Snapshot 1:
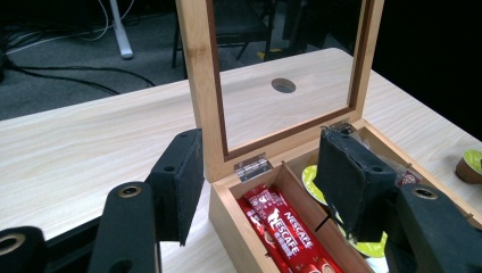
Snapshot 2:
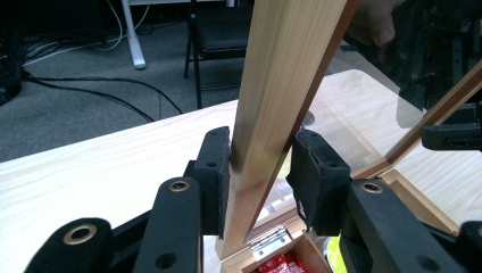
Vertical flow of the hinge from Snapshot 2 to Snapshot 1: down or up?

Up

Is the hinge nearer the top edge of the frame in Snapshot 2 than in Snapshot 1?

No

